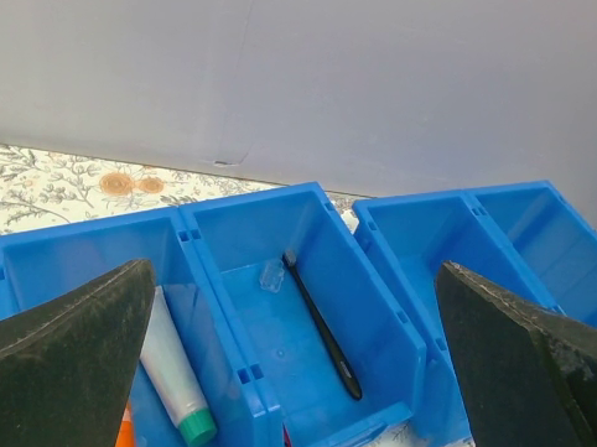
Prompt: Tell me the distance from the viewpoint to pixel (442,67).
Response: 57.8 centimetres

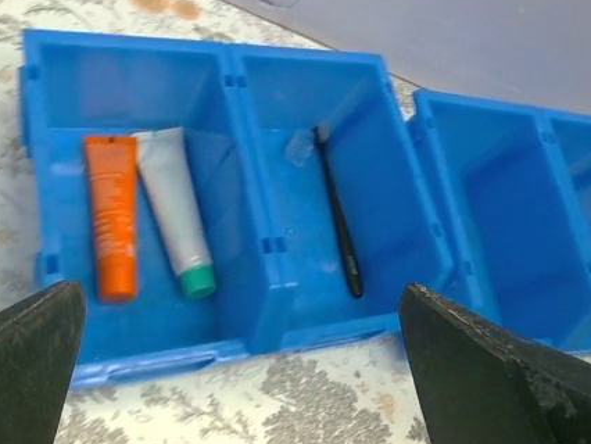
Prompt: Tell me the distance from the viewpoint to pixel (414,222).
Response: 46.3 centimetres

